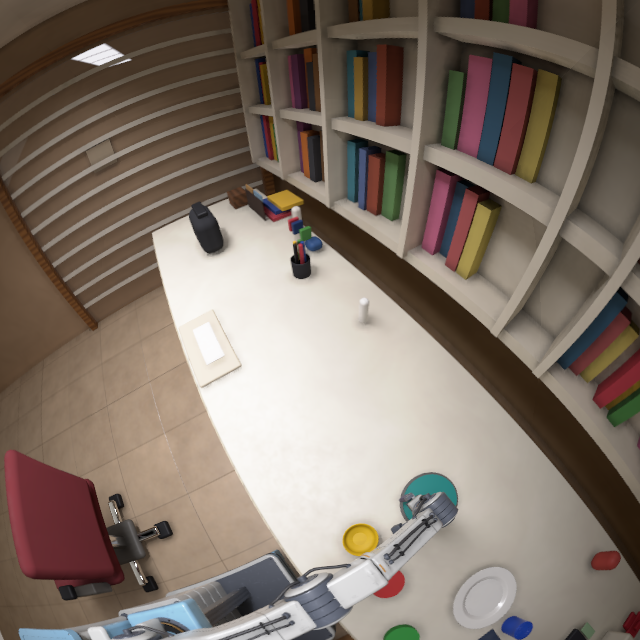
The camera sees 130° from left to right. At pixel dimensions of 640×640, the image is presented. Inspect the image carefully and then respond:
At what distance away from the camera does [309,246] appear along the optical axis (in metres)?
1.367

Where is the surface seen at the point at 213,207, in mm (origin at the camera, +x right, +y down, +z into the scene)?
(-773, -817, 1830)

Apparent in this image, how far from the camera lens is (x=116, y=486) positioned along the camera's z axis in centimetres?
129.8

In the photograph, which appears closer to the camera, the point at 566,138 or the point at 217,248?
the point at 566,138

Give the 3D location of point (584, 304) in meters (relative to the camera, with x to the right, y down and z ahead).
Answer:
(0.781, -0.046, 0.568)

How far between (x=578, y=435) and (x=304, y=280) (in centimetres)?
176.3

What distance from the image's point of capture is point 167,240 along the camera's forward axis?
1.609 meters

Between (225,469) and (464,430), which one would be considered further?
(225,469)

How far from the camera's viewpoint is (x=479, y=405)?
2.781 ft

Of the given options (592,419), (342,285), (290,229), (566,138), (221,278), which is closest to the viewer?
(566,138)

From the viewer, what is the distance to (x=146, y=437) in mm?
1539

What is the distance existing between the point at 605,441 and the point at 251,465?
1156 mm

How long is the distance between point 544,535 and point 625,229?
3.119 feet

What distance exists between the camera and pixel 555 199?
513mm

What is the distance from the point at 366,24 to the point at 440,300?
1.562 metres

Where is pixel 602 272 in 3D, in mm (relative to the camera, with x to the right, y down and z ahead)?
(801, -135, 500)

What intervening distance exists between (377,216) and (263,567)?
1.722 meters

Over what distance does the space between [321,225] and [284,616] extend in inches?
106.94

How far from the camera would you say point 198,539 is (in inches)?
45.19

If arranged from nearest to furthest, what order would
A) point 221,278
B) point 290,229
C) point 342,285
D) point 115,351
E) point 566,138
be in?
point 566,138, point 342,285, point 221,278, point 290,229, point 115,351

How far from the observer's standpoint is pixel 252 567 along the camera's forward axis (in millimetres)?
919

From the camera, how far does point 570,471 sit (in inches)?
43.12

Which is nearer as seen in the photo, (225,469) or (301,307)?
(301,307)
